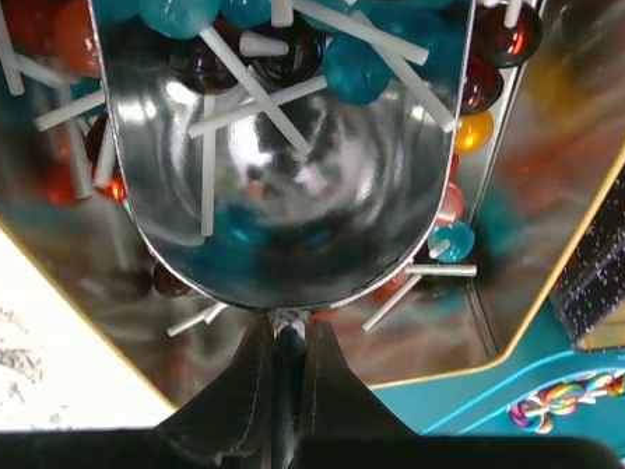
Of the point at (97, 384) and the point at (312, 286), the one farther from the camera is the point at (97, 384).
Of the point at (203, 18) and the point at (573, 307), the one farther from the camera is the point at (573, 307).
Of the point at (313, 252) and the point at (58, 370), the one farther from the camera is the point at (58, 370).
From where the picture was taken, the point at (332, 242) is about 11.6 cm away.
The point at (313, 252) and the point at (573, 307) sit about 9.4 cm from each other.
